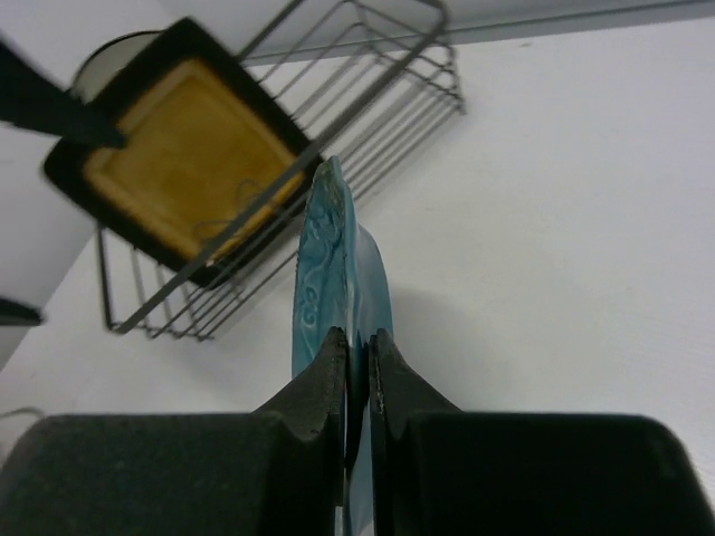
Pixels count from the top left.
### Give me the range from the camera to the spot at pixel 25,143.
approximately 75.8 cm

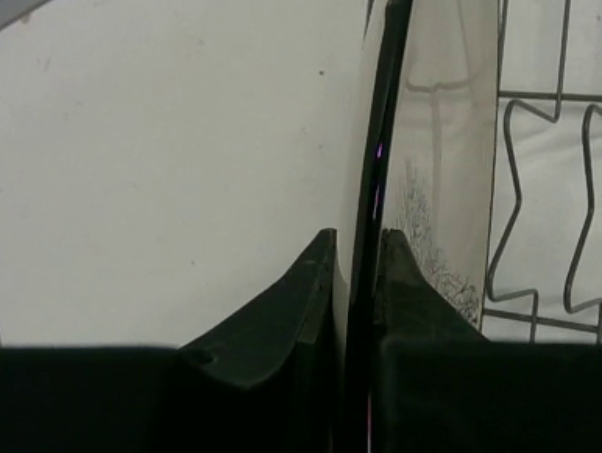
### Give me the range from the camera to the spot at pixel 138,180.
approximately 40.9 cm

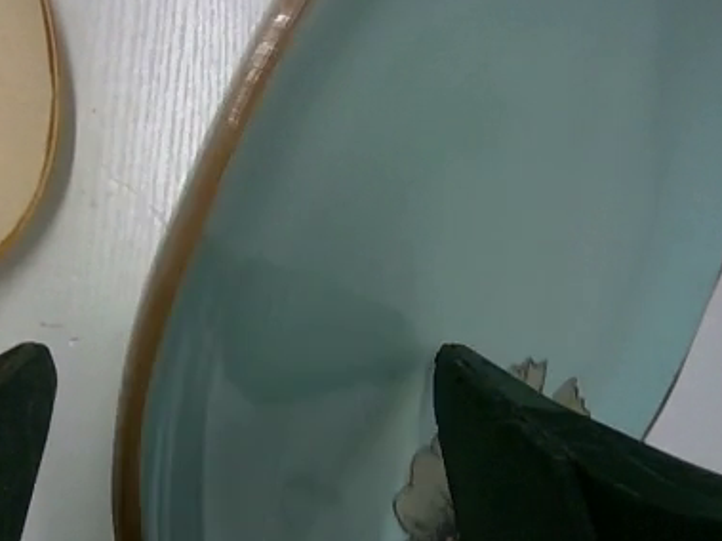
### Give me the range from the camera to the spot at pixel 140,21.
approximately 26.7 cm

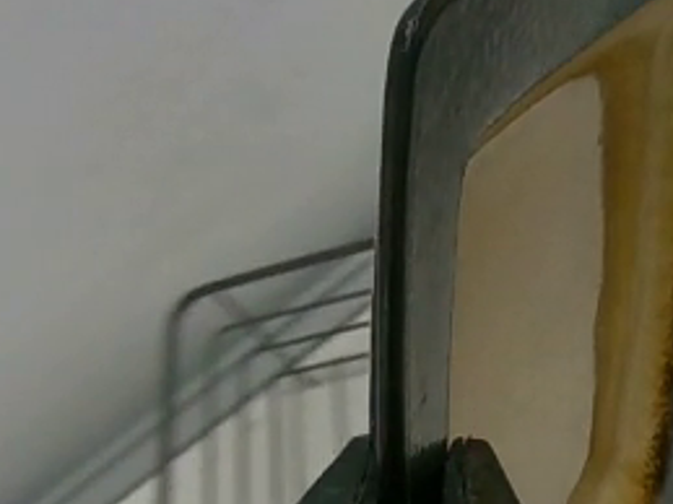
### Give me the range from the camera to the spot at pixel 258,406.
approximately 67.4 cm

